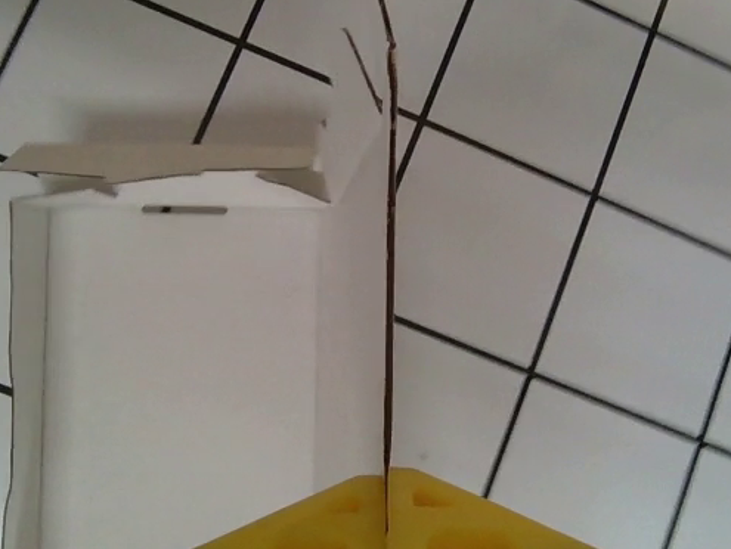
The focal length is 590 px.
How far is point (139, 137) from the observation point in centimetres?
28.9

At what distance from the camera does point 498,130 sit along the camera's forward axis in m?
0.31

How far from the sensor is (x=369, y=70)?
30.3 cm

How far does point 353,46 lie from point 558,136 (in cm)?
11.8

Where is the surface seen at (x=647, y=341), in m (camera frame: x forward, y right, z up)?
(0.304, 0.149, -0.035)

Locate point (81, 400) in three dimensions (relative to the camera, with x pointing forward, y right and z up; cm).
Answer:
(27.5, -13.4, -6.0)

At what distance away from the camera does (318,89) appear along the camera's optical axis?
11.80 inches

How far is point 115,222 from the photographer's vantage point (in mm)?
284

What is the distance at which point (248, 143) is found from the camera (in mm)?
294

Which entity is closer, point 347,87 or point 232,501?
point 232,501

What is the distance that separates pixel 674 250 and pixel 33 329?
12.89 inches

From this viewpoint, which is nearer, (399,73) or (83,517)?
(83,517)

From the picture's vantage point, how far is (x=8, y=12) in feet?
0.95

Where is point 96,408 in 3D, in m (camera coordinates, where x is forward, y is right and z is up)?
(0.275, -0.127, -0.063)

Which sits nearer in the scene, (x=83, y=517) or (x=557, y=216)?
(x=83, y=517)

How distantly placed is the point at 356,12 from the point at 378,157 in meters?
0.08

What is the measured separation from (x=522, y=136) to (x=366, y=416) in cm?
16.6

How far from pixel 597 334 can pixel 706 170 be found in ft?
0.36

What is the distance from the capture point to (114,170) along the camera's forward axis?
25.7 cm

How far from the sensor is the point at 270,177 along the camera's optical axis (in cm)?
26.5

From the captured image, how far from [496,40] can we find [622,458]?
22.9cm
